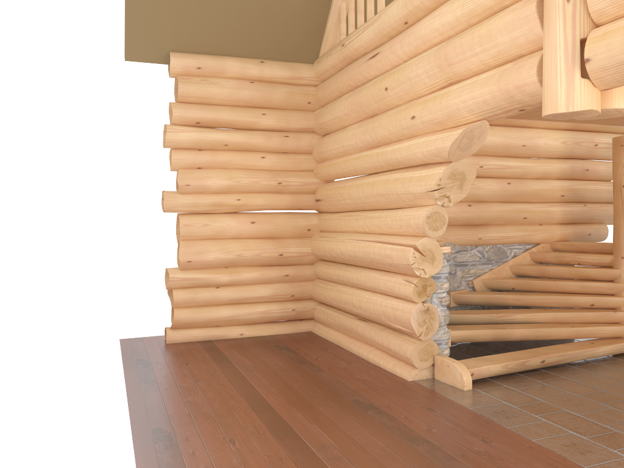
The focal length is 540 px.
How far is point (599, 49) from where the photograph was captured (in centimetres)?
371

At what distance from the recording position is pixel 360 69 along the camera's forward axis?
7.28m

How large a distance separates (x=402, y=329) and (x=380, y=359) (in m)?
0.65

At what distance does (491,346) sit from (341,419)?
358 cm

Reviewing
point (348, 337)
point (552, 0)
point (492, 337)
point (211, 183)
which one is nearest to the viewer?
point (552, 0)

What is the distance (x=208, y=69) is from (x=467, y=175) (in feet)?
14.5

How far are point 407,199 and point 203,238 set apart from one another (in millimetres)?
3492

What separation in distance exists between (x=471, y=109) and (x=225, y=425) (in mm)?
3680

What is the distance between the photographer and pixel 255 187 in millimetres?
8531

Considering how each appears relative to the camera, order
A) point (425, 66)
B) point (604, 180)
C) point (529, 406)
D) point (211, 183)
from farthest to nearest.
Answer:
1. point (604, 180)
2. point (211, 183)
3. point (425, 66)
4. point (529, 406)

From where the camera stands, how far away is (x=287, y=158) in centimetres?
874

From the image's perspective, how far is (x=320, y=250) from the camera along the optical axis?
842 centimetres

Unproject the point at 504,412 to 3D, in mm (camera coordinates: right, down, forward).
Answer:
(1804, 1678, 5070)

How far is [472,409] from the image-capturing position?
204 inches

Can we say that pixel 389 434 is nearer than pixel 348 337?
Yes

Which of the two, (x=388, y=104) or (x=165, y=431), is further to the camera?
(x=388, y=104)

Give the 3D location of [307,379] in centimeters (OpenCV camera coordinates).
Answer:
(-5, 168, 623)

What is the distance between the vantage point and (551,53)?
13.1 ft

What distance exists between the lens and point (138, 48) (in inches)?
311

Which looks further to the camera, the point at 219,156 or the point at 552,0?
the point at 219,156

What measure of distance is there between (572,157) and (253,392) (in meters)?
6.18

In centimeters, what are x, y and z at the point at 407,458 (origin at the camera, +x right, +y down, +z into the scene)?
(73, 172, 413)

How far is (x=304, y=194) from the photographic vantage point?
29.2ft
